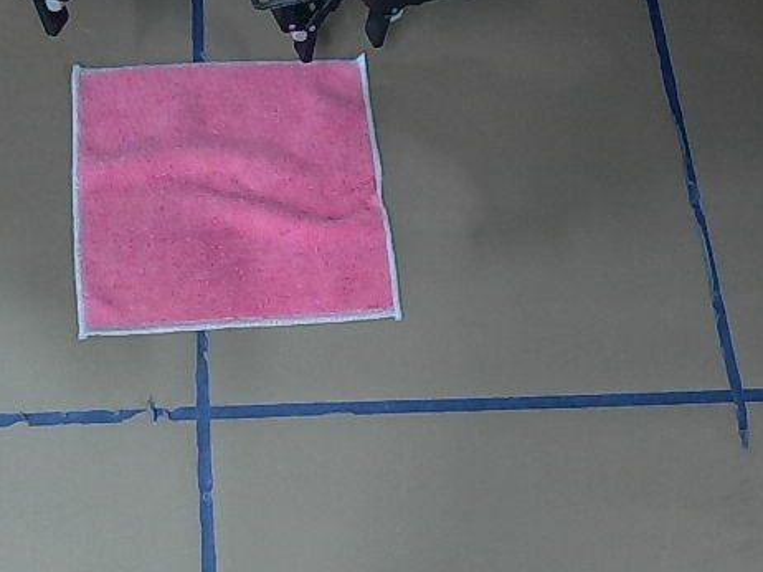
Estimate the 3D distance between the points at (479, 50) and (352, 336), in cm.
28.7
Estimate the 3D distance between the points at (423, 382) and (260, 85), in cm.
28.7
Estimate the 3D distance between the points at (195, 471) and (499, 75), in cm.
42.6
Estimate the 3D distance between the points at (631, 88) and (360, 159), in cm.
24.6
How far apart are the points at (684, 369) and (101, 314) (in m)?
0.444
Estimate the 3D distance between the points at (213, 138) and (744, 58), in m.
0.464
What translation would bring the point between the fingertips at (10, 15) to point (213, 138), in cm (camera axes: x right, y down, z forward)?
13.8, 7.4, 10.9
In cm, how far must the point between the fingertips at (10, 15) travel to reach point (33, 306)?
21.5
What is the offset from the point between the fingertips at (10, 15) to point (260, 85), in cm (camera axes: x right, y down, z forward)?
17.5, 2.6, 13.8
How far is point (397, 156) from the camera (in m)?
0.929
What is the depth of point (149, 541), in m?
0.798
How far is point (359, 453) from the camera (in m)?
0.830
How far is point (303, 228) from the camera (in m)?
0.889
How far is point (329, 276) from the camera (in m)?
0.881
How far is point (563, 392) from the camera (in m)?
0.852
